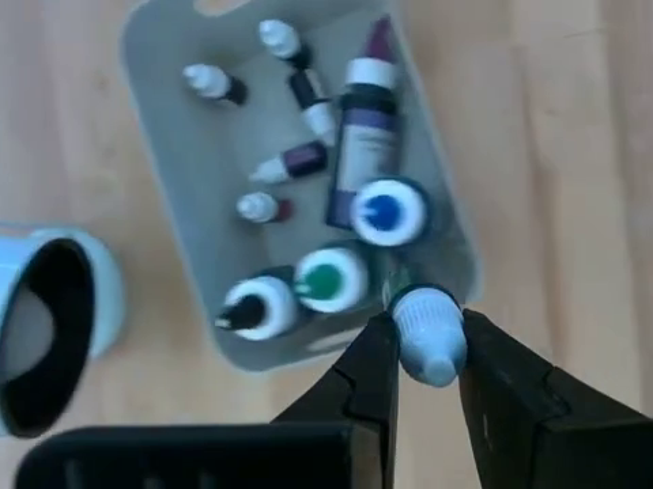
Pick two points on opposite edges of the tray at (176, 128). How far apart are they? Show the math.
Real size: about 15.5 cm
Opposite edges: (166, 200), (429, 117)
Apparent size = sqrt((429 - 166)^2 + (200 - 117)^2) = 276 px
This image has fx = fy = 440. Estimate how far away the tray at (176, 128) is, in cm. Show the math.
Distance from the camera = focal length * real size / apparent size = 440 * 15.5 / 276 = 24.7 cm
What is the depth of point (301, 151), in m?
0.276
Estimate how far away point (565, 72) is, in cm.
25.0
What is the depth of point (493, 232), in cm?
26.4
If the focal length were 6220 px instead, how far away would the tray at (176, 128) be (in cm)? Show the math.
Distance from the camera = focal length * real size / apparent size = 6220 * 15.5 / 276 = 349.3 cm
